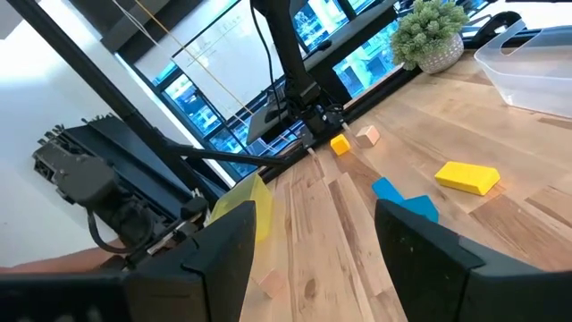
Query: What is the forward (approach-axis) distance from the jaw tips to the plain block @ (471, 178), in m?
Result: 0.191m
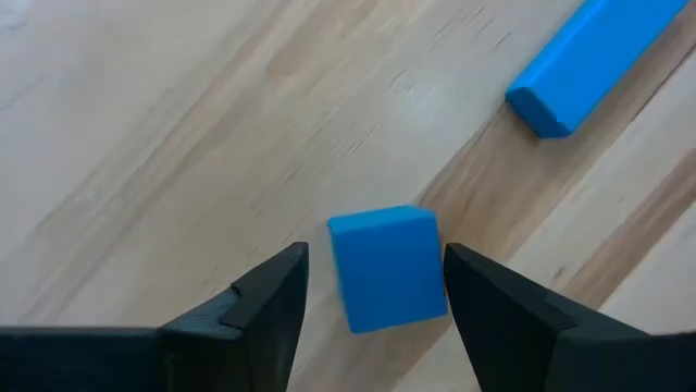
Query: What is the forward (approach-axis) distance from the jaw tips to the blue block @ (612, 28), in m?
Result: 0.032m
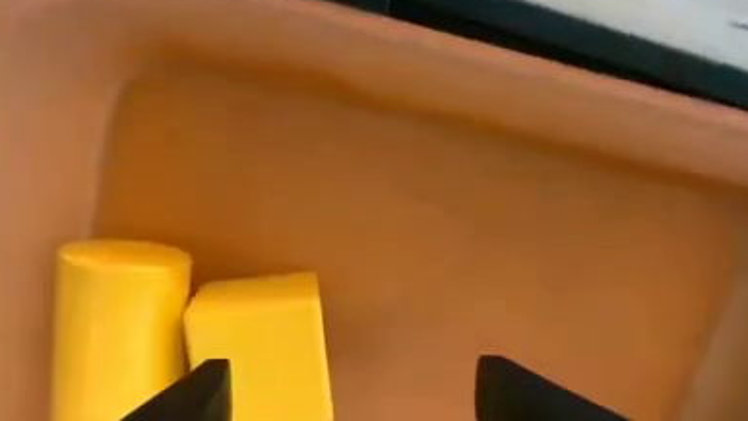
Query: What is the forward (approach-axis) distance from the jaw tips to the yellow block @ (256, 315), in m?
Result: 0.032m
